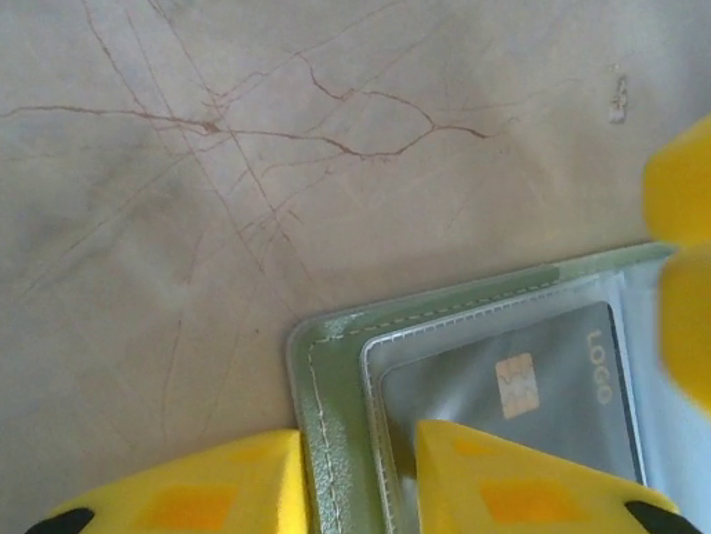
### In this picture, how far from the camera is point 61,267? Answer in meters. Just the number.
0.076

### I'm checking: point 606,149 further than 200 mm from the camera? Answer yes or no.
no

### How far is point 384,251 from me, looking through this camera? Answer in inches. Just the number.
3.8

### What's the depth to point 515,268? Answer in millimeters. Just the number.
110

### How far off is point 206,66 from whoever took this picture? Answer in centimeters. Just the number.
8.1

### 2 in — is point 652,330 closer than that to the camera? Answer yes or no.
no

